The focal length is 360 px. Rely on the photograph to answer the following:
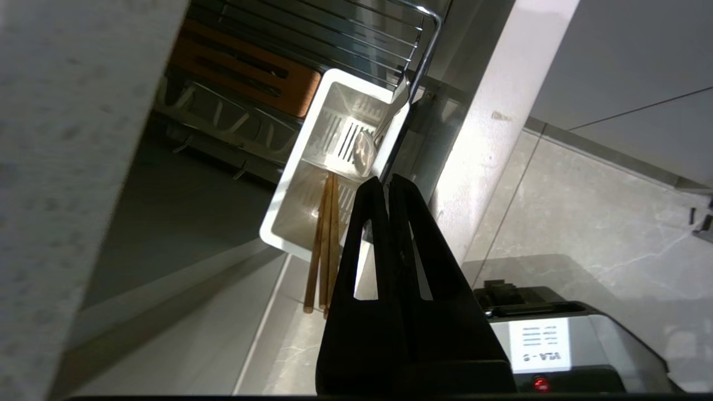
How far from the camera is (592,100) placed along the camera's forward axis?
1.910ft
